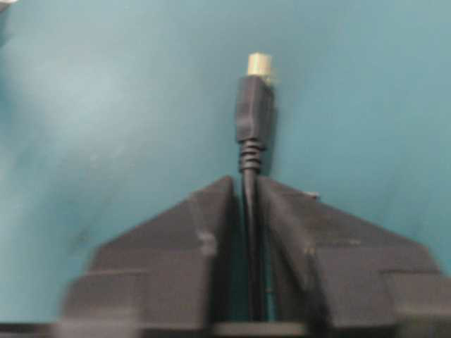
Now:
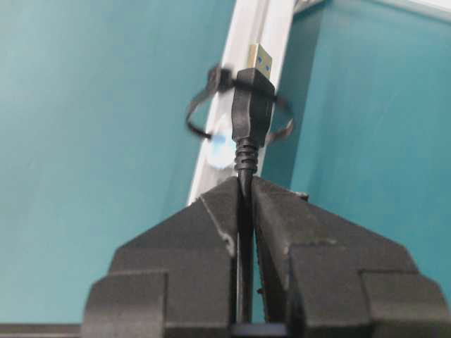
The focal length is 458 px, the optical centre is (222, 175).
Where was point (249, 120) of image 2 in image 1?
moved
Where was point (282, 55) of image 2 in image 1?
out of view
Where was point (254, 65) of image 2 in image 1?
moved
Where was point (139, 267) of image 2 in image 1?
on the gripper
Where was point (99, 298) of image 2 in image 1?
on the gripper
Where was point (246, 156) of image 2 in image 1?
moved
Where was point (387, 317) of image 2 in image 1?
on the gripper
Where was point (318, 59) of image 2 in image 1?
out of view
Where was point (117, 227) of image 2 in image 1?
out of view
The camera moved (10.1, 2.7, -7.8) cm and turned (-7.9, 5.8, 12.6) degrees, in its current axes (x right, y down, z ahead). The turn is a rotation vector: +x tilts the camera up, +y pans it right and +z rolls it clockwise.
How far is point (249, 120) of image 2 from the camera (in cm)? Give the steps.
In image 1: it moved, so can't triangulate
Depth by eye ≈ 14.1 cm
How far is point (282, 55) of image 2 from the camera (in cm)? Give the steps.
In image 1: out of view, so can't triangulate
Depth by eye ≈ 23.7 cm
